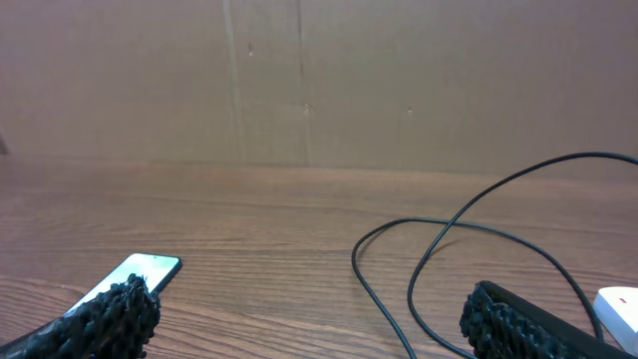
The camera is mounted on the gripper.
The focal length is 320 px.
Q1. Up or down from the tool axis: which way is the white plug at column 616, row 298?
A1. Down

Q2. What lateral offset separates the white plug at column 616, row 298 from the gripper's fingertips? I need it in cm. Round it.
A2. Right 27 cm

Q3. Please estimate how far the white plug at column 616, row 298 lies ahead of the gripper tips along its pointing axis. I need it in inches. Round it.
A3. 6 in

